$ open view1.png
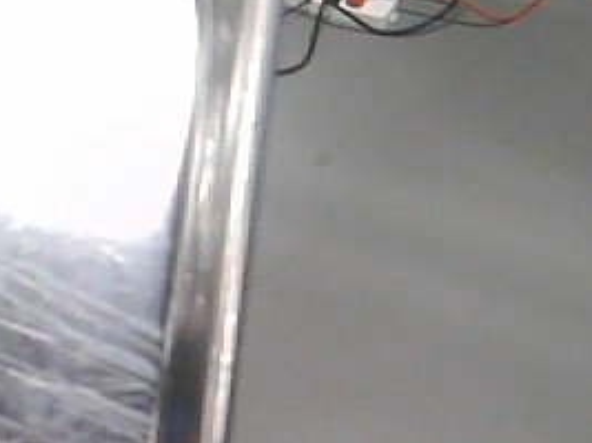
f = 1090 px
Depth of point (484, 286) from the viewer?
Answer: 1.60 metres
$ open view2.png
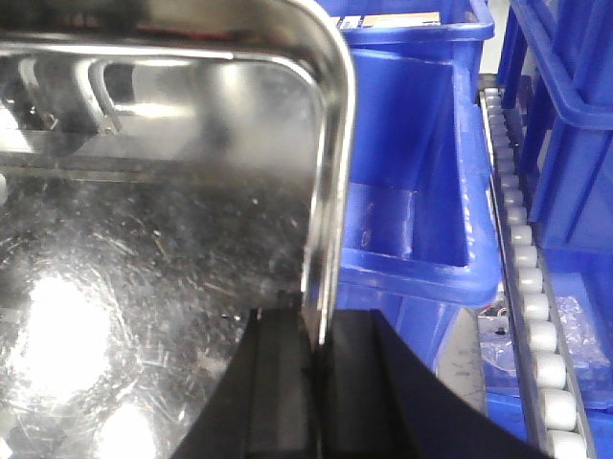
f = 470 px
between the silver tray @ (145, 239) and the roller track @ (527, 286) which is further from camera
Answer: the roller track
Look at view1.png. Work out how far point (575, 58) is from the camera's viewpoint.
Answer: 2.10 metres
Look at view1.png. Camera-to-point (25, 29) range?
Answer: 0.17 metres
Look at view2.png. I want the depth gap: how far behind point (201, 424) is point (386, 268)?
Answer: 0.21 metres
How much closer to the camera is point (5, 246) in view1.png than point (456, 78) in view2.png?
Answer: 0.35 metres
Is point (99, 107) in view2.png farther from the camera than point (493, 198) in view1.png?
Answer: no
